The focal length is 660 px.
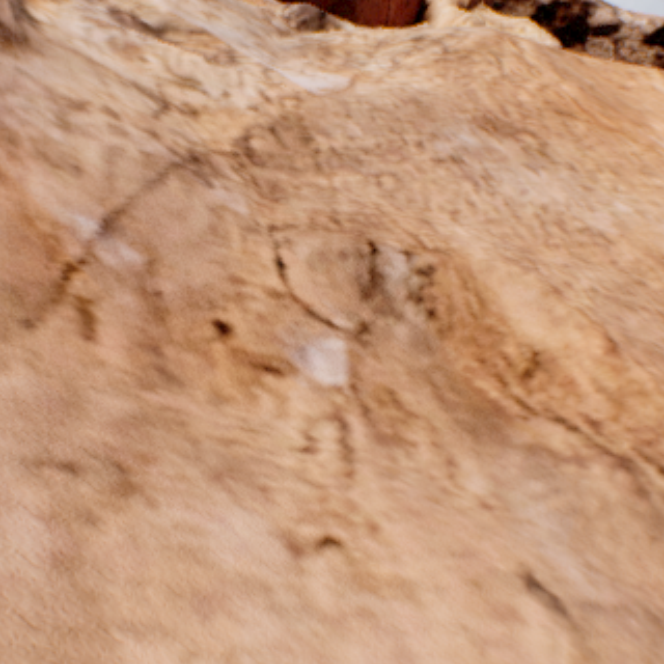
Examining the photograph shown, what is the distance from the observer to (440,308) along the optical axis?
666 centimetres

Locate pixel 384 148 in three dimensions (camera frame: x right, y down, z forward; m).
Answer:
(0.62, -2.33, 8.61)

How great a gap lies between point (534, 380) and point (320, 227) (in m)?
2.51

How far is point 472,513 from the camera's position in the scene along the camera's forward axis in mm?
4412

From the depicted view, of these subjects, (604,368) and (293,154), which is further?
(293,154)

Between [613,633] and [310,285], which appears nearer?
[613,633]

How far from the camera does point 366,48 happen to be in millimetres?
12396

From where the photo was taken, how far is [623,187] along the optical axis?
31.0 ft

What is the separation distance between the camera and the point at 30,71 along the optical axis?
580cm

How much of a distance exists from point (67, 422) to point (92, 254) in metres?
1.88

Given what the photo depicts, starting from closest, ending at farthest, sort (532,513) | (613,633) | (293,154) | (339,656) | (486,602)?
(339,656)
(486,602)
(613,633)
(532,513)
(293,154)

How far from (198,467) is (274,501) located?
446mm

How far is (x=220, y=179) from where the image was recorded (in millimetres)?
6598

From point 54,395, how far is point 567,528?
3.61 meters

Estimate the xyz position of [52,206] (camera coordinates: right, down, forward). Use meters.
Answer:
(-2.02, -0.91, 4.60)

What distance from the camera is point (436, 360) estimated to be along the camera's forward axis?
6257 millimetres

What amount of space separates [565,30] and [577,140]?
5032cm

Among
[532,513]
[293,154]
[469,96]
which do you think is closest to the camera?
[532,513]

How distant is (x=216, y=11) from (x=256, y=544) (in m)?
11.4

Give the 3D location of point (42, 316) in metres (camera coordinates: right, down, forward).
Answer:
(-1.74, -0.09, 3.79)

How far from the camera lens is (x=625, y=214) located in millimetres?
9077

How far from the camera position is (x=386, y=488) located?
420 cm

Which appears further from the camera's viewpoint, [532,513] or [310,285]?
[310,285]
